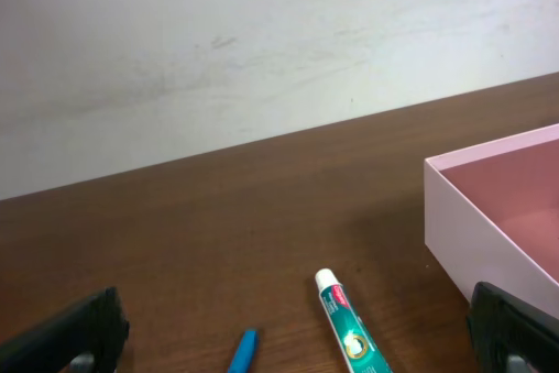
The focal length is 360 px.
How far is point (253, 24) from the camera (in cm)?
52.2
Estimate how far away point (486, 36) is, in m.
0.577
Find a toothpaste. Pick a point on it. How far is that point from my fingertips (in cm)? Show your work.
Where the fingertips would meet: pixel (295, 304), depth: about 9.5 cm
Toothpaste: pixel (362, 357), depth: about 23.5 cm
Ahead = object depth - fingertip depth = 23.5 - 9.5 = 14.0 cm
Right of the fingertips: about 4.3 cm
Down from the fingertips: about 8.4 cm
Distance = sqrt(ahead^2 + right^2 + down^2) = sqrt(14.0^2 + 4.3^2 + 8.4^2) = 16.9 cm
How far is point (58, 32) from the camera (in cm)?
49.3
